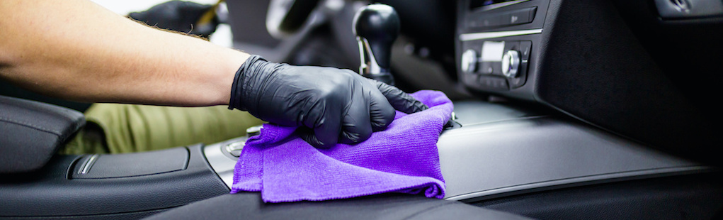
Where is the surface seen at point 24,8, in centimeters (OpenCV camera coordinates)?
(-38, -11, 45)

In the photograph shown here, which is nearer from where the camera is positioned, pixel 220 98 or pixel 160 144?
pixel 220 98

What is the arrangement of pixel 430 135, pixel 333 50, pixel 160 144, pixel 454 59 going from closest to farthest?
1. pixel 430 135
2. pixel 160 144
3. pixel 454 59
4. pixel 333 50

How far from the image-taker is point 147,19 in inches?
58.9

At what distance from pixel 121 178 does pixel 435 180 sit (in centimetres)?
36

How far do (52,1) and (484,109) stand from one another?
0.60m

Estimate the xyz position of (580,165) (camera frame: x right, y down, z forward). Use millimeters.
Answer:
(275, 69, 502)

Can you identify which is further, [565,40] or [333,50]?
[333,50]

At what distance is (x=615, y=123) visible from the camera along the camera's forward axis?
1.71 feet

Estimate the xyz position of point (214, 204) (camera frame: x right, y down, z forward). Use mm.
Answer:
(-142, 90, 385)

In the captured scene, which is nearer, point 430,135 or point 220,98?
point 430,135

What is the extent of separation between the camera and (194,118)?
32.6 inches

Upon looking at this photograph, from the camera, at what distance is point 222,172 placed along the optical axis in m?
0.48

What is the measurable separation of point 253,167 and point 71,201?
204 mm

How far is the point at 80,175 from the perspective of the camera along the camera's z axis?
47 cm

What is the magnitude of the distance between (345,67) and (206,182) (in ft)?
2.85

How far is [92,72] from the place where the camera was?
48cm

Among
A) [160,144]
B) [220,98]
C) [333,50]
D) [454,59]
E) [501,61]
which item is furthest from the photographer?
[333,50]

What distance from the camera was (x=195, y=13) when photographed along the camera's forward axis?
1570mm

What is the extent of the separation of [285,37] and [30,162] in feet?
3.36

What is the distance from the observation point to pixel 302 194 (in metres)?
0.39

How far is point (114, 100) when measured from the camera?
1.69ft

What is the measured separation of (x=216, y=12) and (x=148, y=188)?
1.39m
